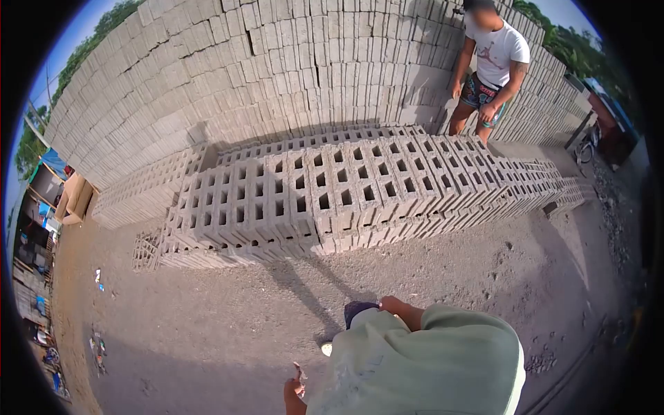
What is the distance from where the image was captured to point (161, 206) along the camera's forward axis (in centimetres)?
156.8

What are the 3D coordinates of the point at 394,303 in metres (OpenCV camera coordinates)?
(0.209, 0.276, 0.641)

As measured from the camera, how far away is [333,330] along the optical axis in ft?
4.13

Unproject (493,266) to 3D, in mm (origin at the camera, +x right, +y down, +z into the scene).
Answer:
(1312, 378, 1312)

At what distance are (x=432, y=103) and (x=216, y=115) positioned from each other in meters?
1.85

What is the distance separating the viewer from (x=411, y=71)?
1.25 m

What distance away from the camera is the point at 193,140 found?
1.55 metres

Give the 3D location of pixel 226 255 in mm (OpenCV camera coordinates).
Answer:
(-594, 205, 1098)

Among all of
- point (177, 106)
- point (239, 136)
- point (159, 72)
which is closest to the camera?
point (159, 72)

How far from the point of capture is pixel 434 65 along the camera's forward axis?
116.4 centimetres

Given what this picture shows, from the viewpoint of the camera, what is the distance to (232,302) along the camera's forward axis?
1374mm

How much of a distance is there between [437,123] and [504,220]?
1118 mm

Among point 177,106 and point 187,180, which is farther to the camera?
point 177,106

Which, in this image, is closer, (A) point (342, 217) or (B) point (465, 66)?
(A) point (342, 217)

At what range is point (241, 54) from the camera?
98.1cm

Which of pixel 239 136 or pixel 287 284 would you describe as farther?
pixel 239 136

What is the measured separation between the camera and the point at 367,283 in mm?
1380

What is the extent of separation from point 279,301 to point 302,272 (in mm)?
264

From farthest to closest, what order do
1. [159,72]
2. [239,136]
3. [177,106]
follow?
[239,136] → [177,106] → [159,72]

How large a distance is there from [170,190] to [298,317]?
4.949ft

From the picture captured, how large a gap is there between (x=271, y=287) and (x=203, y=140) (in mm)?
1420

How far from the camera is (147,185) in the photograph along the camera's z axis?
55.96 inches

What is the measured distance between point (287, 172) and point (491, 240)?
5.472 ft
